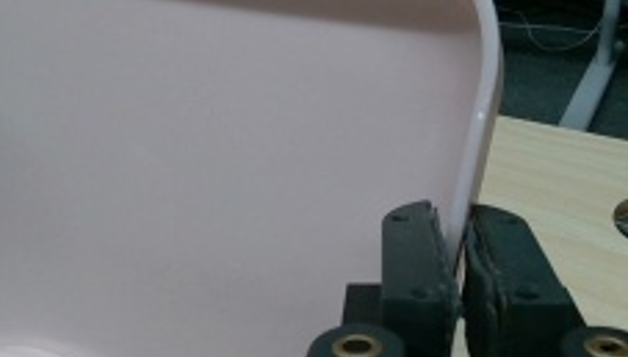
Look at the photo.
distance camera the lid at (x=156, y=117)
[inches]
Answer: About 7.2 in.
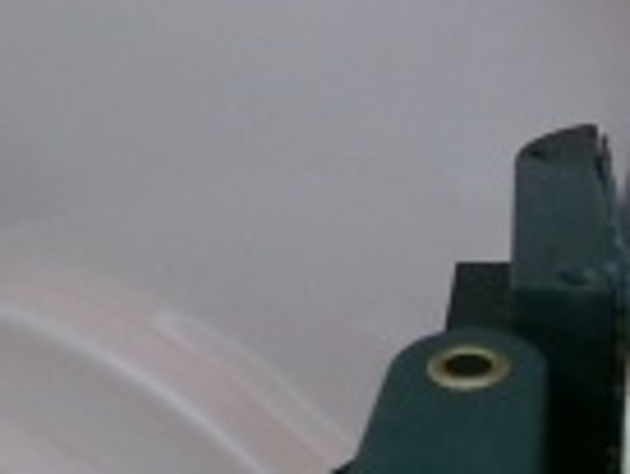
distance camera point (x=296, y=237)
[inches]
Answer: About 7.1 in.
